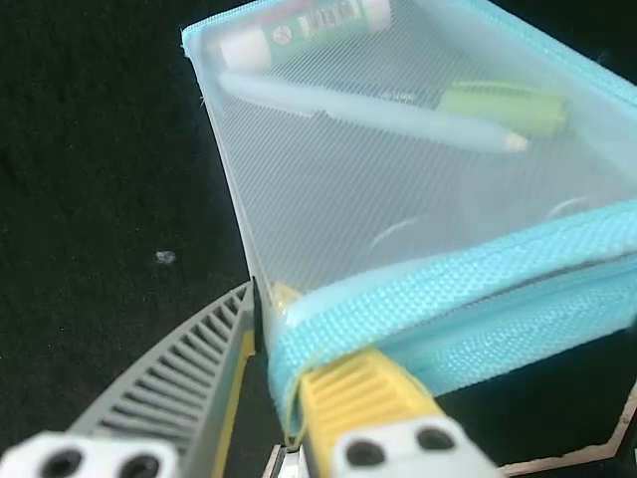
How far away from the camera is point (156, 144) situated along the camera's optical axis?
0.986ft

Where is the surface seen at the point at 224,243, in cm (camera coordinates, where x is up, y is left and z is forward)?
(-0.1, 6.1, 29.3)

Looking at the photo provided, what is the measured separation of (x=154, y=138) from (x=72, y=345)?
0.152 meters

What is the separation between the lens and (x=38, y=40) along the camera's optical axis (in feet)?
1.030

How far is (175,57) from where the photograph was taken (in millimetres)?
300

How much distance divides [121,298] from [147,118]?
4.80 inches

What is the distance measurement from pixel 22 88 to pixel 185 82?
0.397 feet

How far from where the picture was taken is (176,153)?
298 millimetres

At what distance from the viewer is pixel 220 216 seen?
0.294 metres

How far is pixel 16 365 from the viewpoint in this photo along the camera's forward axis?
1.036 ft

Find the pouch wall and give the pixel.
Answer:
(398, 189)

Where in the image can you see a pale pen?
(369, 109)

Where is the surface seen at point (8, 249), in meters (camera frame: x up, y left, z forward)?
(-0.005, 0.219, 0.318)

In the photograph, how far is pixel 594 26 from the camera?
0.261 metres

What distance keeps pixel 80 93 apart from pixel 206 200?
4.63 inches

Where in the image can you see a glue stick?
(299,24)

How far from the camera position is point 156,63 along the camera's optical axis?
300 mm
